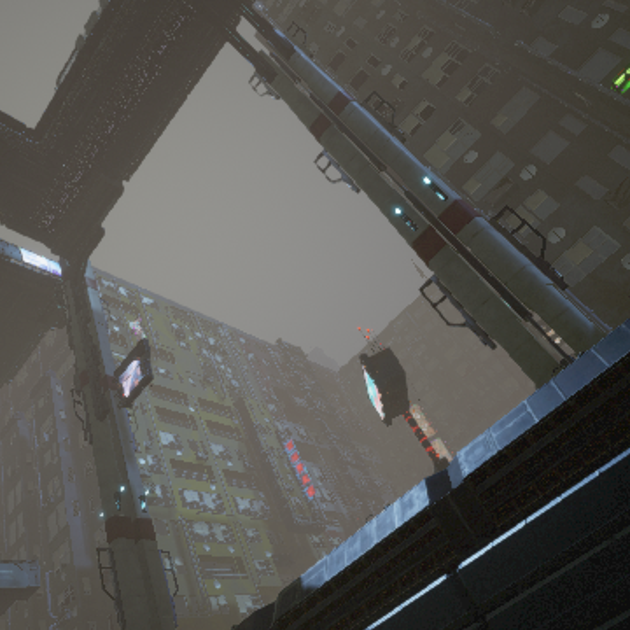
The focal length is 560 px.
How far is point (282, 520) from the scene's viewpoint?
50.6 m

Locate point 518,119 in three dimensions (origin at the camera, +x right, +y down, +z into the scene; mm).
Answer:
(9257, -8836, 27360)

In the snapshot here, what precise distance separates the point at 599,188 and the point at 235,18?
20738mm

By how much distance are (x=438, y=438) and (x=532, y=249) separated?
54.8m

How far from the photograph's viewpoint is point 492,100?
93.7 ft

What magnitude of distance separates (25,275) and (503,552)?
33.2m

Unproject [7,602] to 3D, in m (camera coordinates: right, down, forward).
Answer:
(-18.85, 17.67, 31.74)

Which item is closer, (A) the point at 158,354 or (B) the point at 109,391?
(B) the point at 109,391

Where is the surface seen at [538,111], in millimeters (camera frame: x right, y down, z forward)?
(9858, -8978, 26692)

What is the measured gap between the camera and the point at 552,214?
22.8 meters

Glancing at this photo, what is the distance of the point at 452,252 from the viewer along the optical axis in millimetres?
18287

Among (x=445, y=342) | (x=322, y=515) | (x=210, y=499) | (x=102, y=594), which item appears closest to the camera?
(x=102, y=594)

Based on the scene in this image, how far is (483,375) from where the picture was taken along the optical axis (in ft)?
249

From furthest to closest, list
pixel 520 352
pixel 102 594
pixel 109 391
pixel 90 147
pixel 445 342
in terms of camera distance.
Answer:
pixel 445 342, pixel 102 594, pixel 90 147, pixel 109 391, pixel 520 352

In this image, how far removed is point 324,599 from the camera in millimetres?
12442

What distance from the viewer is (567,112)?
25781 millimetres

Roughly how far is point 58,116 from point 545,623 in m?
31.9

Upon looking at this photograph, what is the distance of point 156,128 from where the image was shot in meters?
32.7

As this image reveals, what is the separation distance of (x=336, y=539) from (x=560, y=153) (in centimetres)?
4312

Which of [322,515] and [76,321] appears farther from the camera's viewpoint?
[322,515]

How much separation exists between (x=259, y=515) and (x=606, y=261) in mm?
38246

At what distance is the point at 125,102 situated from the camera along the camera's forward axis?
30328 millimetres

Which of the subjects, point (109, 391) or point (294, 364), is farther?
point (294, 364)
